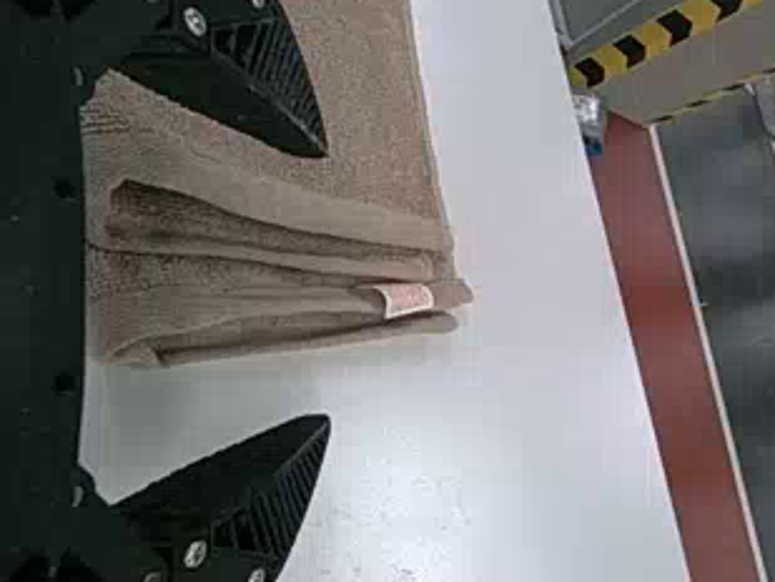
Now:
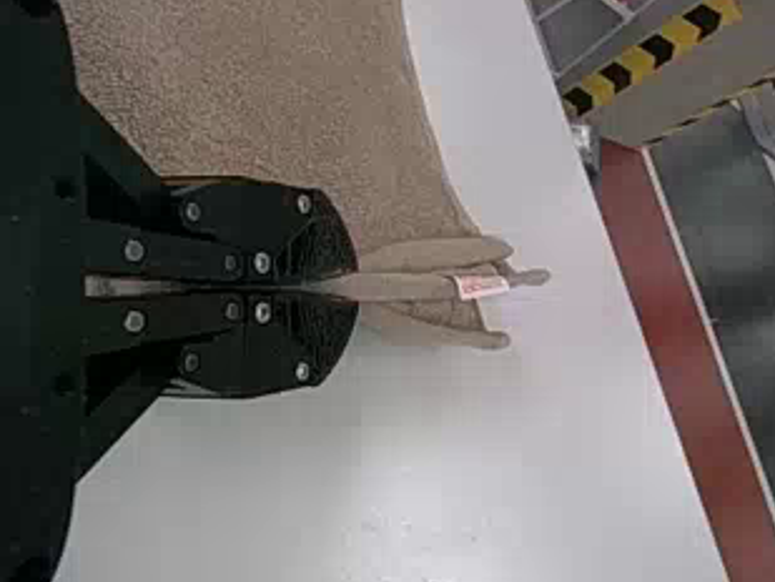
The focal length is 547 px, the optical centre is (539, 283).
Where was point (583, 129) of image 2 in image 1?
[591, 101]
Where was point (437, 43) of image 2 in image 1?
[448, 21]
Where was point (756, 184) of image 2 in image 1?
[761, 171]
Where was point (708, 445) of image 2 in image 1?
[685, 426]
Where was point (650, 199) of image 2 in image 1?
[653, 178]
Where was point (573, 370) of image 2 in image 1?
[556, 363]
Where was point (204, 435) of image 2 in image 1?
[187, 417]
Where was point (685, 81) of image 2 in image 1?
[700, 61]
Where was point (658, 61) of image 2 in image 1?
[674, 39]
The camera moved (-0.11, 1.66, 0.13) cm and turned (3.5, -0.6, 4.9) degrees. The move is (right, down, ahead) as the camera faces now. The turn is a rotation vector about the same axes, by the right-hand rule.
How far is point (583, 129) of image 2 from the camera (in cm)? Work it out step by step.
Same point in image 1: (591, 101)
Lens distortion: small
Corrected for the turn = (591, 101) rotated by (-3.5, 0.6, -4.9) degrees = (582, 133)
Shift in y = 133 - 129 = 4 px, too small to triangulate
Estimated depth: about 212.8 cm
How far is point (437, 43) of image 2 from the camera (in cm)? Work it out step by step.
Same point in image 1: (448, 21)
Lens distortion: small
Corrected for the turn = (448, 21) rotated by (-3.5, 0.6, -4.9) degrees = (436, 70)
Shift in y = 70 - 43 = 27 px
Pixels from centre = 70 - 283 = -213 px
Depth = (focal length * move down - pixels from centre * move ahead) / shift = (547 * 1.66 - (-213) * 0.13) / 27 = (908.02 - (-27.69)) / 27 = 935.71 / 27 = 34.7 cm
